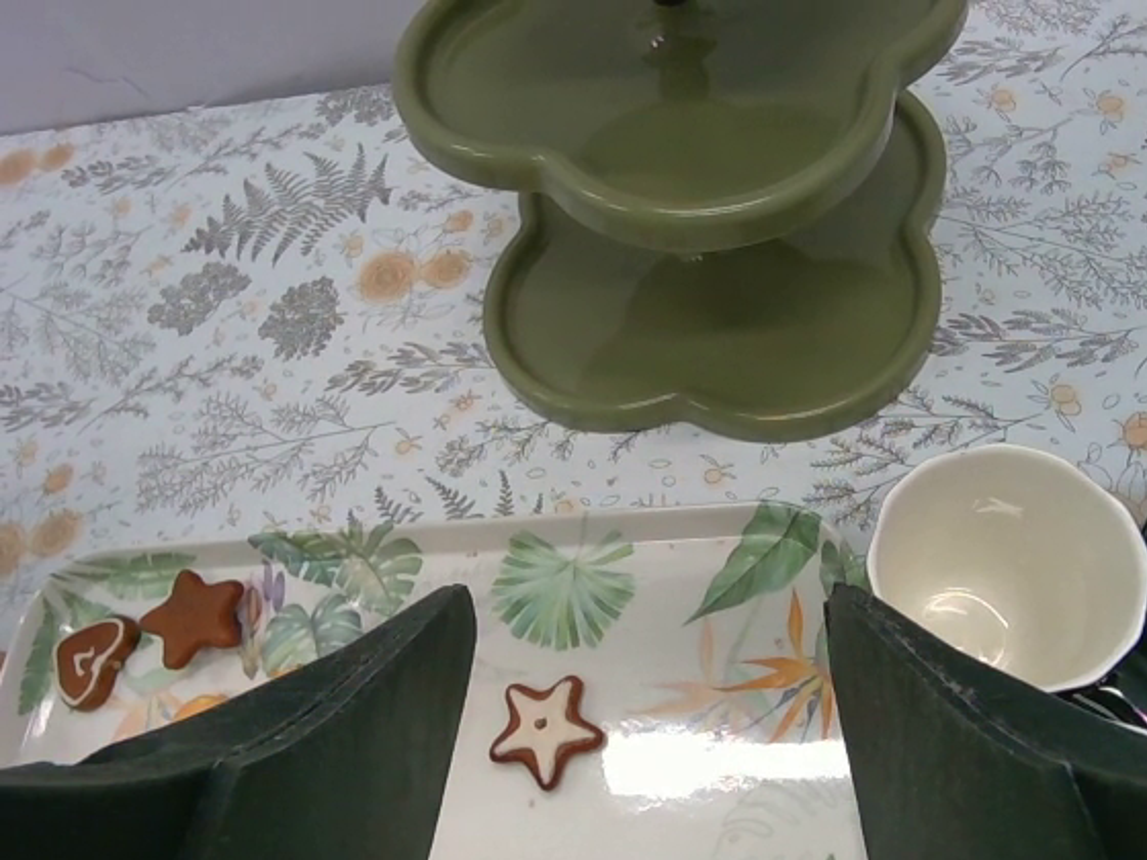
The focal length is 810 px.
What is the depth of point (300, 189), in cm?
55.7
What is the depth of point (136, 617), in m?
0.435
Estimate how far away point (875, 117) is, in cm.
28.9
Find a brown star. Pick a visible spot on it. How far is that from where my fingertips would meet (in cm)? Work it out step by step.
Where the fingertips would meet: at (648, 604), depth ≈ 14.9 cm
Brown star: at (197, 615), depth ≈ 40.6 cm
Forward = object depth − fingertip depth = 40.6 − 14.9 = 25.7 cm
Right of the fingertips ≈ -23.2 cm
Down from the fingertips ≈ 3.9 cm
Total distance = √(forward² + right² + down²) = √(25.7² + (-23.2)² + 3.9²) = 34.8 cm
